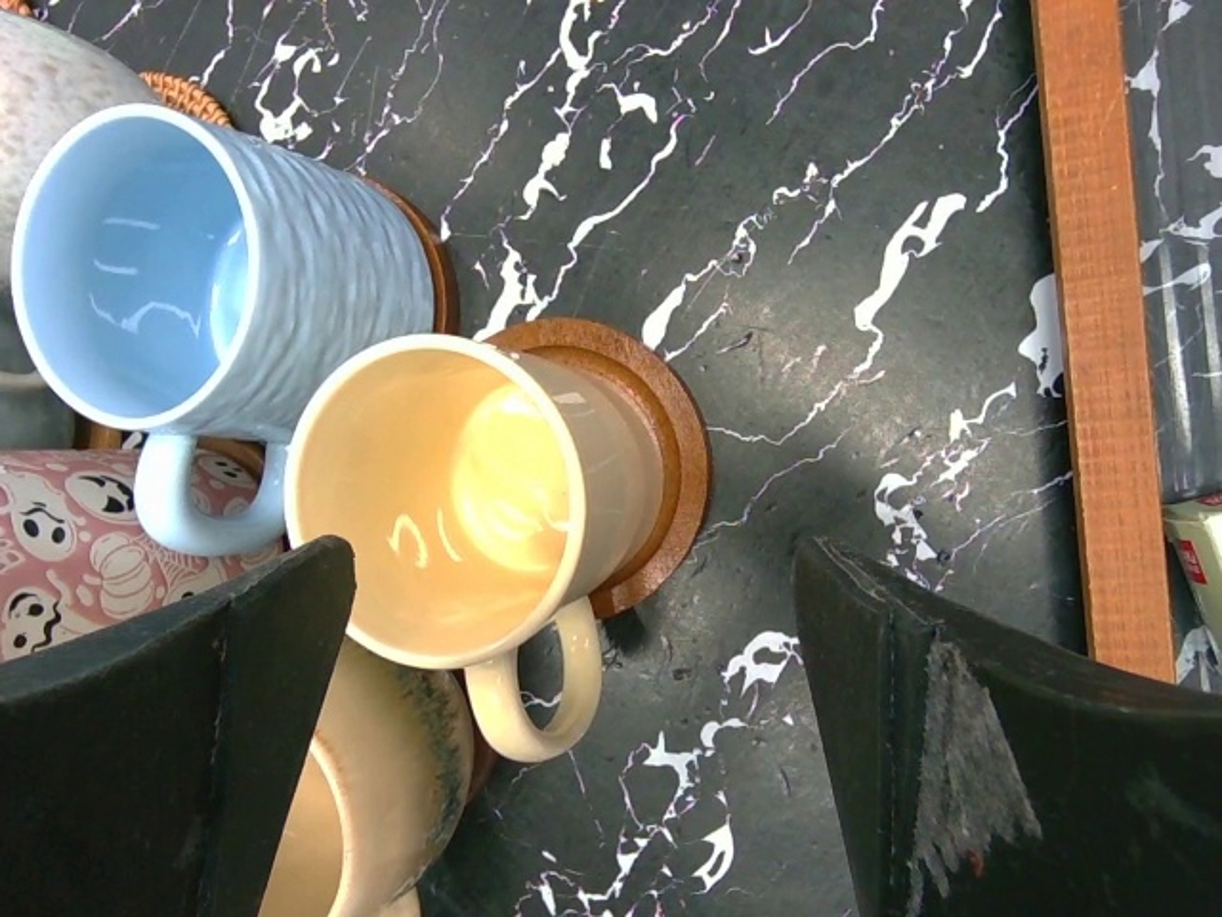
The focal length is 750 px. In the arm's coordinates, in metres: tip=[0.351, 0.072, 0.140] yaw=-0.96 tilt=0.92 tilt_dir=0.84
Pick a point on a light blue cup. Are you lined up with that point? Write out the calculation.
Light blue cup: at (201, 268)
Where the gripper would land if lowered straight down: (614, 535)
Offset right in the picture ≈ -0.163 m
Offset up in the picture ≈ 0.088 m
Picture right, in the arm's axes = (cos(yaw), sin(yaw)) = (cos(-0.96), sin(-0.96)) = (0.574, -0.819)
Picture up, in the arm's axes = (-sin(yaw), cos(yaw)) = (0.819, 0.574)
Move = offset right · picture right + offset up · picture up = -0.163 · (0.574, -0.819) + 0.088 · (0.819, 0.574) = (-0.021, 0.184) m
New position = tip + move = (0.351, 0.072) + (-0.021, 0.184) = (0.330, 0.256) m
Distance to move = √((-0.021)² + 0.184²) = 0.185 m
Lined up (within 0.02 m)? 0.185 ≥ 0.02, so no
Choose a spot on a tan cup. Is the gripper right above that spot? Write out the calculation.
Tan cup: at (489, 478)
Where the gripper would land if lowered straight down: (614, 535)
Offset right in the picture ≈ -0.047 m
Offset up in the picture ≈ 0.013 m
Picture right, in the arm's axes = (cos(yaw), sin(yaw)) = (cos(-0.96), sin(-0.96)) = (0.574, -0.819)
Picture up, in the arm's axes = (-sin(yaw), cos(yaw)) = (0.819, 0.574)
Move = offset right · picture right + offset up · picture up = -0.047 · (0.574, -0.819) + 0.013 · (0.819, 0.574) = (-0.016, 0.046) m
New position = tip + move = (0.351, 0.072) + (-0.016, 0.046) = (0.335, 0.118) m
Distance to move = √((-0.016)² + 0.046²) = 0.049 m
Lined up (within 0.02 m)? 0.049 ≥ 0.02, so no
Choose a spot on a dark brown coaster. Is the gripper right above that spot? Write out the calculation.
Dark brown coaster: at (596, 348)
Where the gripper would land if lowered straight down: (614, 535)
Offset right in the picture ≈ -0.027 m
Offset up in the picture ≈ 0.059 m
Picture right, in the arm's axes = (cos(yaw), sin(yaw)) = (cos(-0.96), sin(-0.96)) = (0.574, -0.819)
Picture up, in the arm's axes = (-sin(yaw), cos(yaw)) = (0.819, 0.574)
Move = offset right · picture right + offset up · picture up = -0.027 · (0.574, -0.819) + 0.059 · (0.819, 0.574) = (0.033, 0.056) m
New position = tip + move = (0.351, 0.072) + (0.033, 0.056) = (0.384, 0.128) m
Distance to move = √(0.033² + 0.056²) = 0.065 m
Lined up (within 0.02 m)? 0.065 ≥ 0.02, so no
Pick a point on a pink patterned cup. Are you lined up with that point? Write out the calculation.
Pink patterned cup: at (83, 568)
Where the gripper would land if lowered straight down: (614, 535)
Offset right in the picture ≈ -0.155 m
Offset up in the picture ≈ -0.011 m
Picture right, in the arm's axes = (cos(yaw), sin(yaw)) = (cos(-0.96), sin(-0.96)) = (0.574, -0.819)
Picture up, in the arm's axes = (-sin(yaw), cos(yaw)) = (0.819, 0.574)
Move = offset right · picture right + offset up · picture up = -0.155 · (0.574, -0.819) + (-0.011) · (0.819, 0.574) = (-0.098, 0.121) m
New position = tip + move = (0.351, 0.072) + (-0.098, 0.121) = (0.253, 0.193) m
Distance to move = √((-0.098)² + 0.121²) = 0.156 m
Lined up (within 0.02 m)? 0.156 ≥ 0.02, so no
